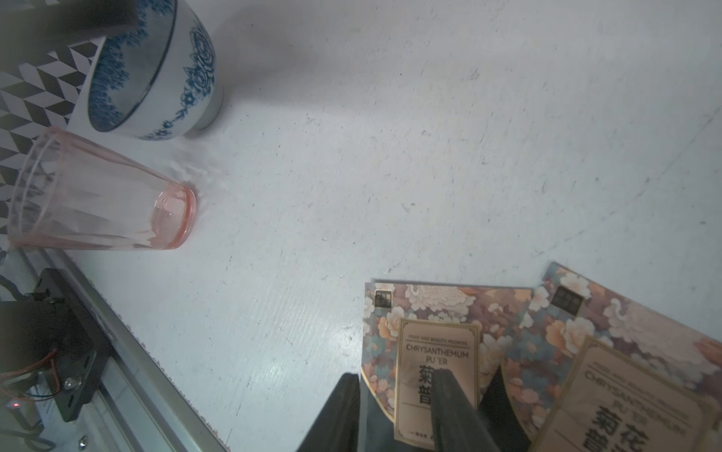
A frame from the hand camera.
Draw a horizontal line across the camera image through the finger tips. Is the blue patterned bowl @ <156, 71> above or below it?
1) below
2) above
2
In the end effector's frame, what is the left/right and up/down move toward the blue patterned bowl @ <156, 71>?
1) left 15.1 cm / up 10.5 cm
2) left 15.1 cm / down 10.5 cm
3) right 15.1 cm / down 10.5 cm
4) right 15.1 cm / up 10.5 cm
1
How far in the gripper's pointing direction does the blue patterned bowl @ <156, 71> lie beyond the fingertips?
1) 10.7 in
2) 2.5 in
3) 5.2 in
3
